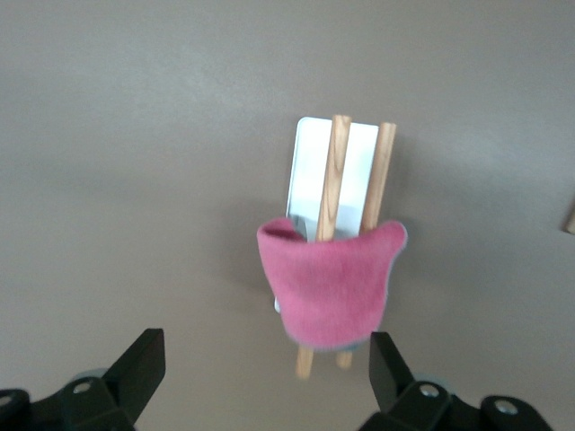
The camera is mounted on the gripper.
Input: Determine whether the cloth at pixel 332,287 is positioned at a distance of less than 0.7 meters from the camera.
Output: Yes
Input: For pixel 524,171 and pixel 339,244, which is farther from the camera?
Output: pixel 524,171
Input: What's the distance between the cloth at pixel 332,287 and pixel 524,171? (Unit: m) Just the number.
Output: 0.276
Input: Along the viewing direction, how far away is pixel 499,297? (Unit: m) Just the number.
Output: 0.436
